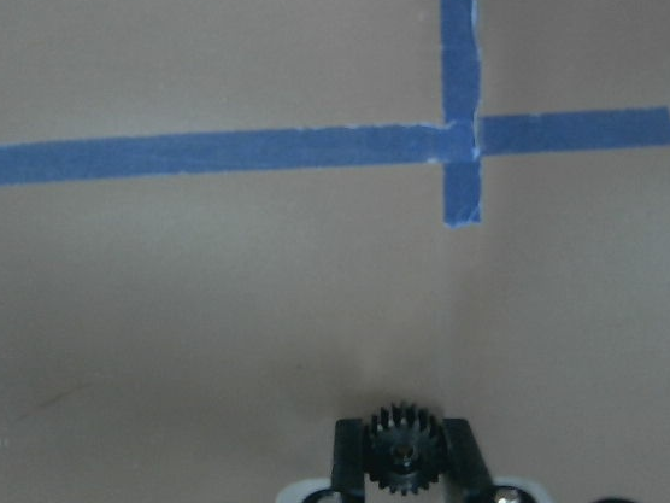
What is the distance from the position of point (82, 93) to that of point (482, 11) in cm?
10.0

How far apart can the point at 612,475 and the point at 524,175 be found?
0.093 meters

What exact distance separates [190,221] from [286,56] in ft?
0.156

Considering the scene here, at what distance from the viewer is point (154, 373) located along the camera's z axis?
0.152 metres

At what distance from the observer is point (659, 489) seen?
0.161m

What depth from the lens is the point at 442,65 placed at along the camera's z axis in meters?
0.138

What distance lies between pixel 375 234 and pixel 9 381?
0.105m

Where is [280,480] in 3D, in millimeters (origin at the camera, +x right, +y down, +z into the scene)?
(-15, 65, 158)

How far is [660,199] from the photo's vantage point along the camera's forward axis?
0.145 metres

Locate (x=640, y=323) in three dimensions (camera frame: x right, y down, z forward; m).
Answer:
(0.085, 0.020, 0.151)

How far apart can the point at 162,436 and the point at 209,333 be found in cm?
3.2

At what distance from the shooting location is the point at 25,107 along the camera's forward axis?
0.139 m

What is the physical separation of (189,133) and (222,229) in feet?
0.083

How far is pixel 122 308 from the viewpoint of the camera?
0.148 m

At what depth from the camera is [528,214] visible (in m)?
0.145

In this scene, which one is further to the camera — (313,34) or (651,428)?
(651,428)

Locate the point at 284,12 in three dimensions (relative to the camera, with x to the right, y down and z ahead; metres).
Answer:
(-0.012, -0.058, 0.136)

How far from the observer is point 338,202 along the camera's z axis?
144 mm

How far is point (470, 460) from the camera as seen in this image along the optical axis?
0.417ft
